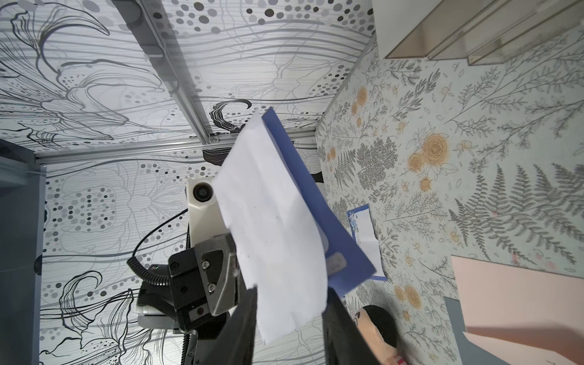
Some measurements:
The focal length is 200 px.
gripper advance to level with the pink envelope: 86mm.
the pink envelope left-right relation to gripper: Right.
the pink envelope offset above or below gripper aim (wrist camera): Down: 129mm.
